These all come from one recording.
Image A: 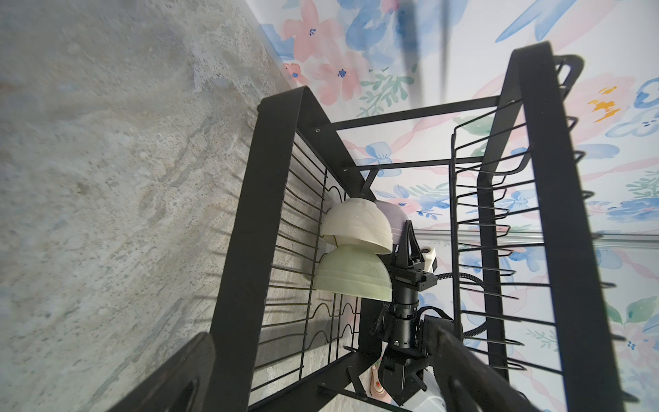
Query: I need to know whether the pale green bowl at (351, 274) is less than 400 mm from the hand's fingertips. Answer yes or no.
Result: Yes
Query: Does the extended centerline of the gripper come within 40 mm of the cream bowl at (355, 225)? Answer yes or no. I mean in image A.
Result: No
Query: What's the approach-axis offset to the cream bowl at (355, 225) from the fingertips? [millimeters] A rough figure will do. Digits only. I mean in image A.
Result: 199
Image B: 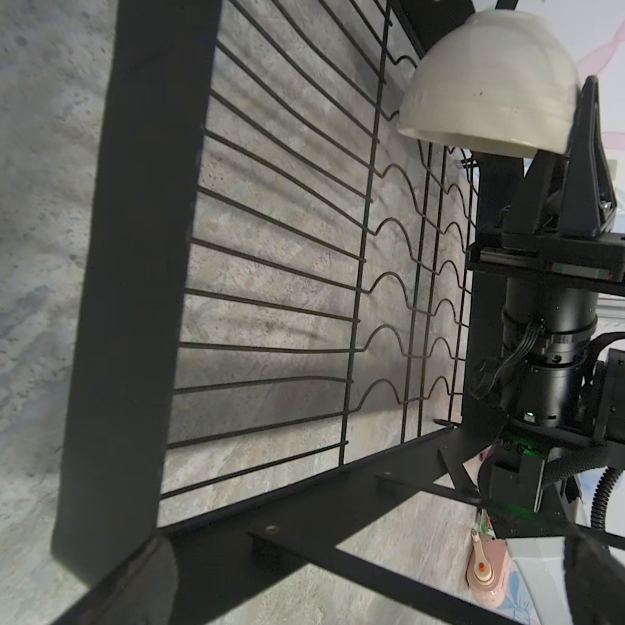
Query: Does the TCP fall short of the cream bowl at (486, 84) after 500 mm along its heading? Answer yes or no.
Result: No
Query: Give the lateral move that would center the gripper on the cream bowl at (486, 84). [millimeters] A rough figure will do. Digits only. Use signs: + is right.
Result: +62
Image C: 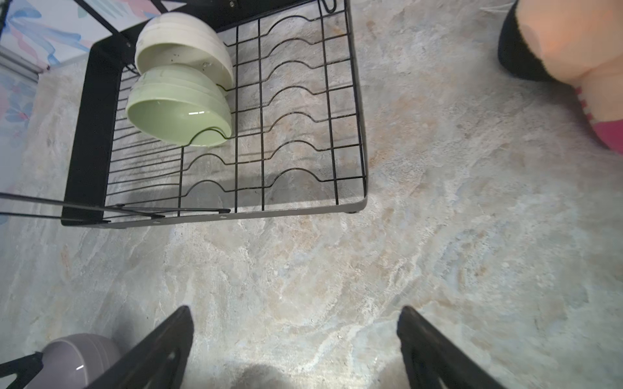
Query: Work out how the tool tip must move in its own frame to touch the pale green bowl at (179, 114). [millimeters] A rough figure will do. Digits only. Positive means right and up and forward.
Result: -165, +46, +250
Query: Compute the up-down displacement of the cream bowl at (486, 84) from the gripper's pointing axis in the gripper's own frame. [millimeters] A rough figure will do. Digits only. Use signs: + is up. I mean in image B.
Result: +95
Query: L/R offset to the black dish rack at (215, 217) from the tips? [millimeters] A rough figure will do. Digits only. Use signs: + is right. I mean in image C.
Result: -116
